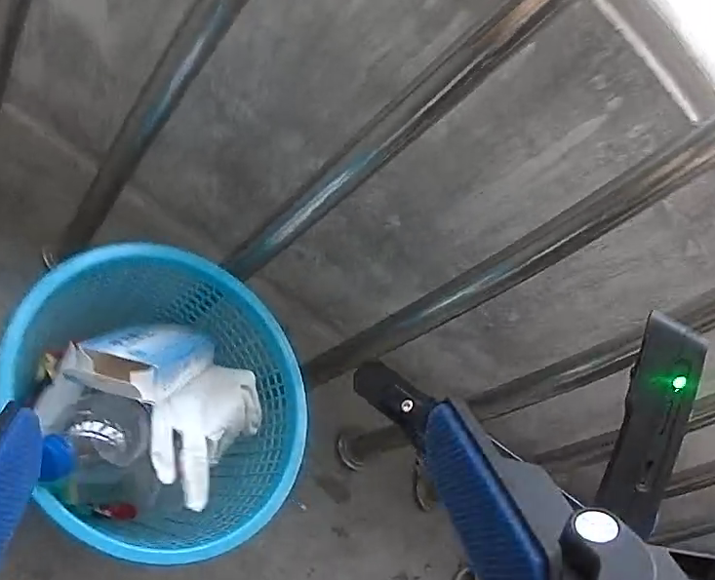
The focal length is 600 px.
<question>Depth-wise, which is further back, the point at <428, 501> or the point at <625, 64>?</question>
<answer>The point at <428, 501>.</answer>
<question>which one is more distant the point at <640, 534> or the point at <389, 477></question>
<answer>The point at <389, 477>.</answer>
<question>The point at <588, 311> or the point at <30, 516>: which one is nearer the camera?</question>
<answer>The point at <30, 516>.</answer>
<question>From where this photo was taken, how far away is the point at <199, 526>?</question>
<answer>470 mm.</answer>
